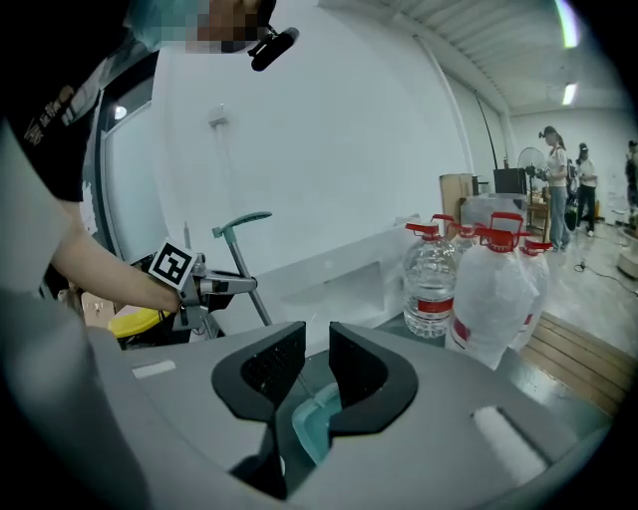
Q: how far away is the spot at pixel (246, 310) from the camera in this shot
[centimeters] Leave out the unit.
A: 52.7
Q: Estimate the distance from the camera to the spot at pixel (374, 183). [centimeters] Leave out the unit.
A: 76.0
Q: How much larger is the depth of the spot at pixel (286, 148) than that of the spot at pixel (185, 301), in centimeters? Leave out the unit.
A: 41.3
Q: Checking: how far is the spot at pixel (248, 177) from my camera right now, in centimeters? Leave out the unit.
A: 59.9
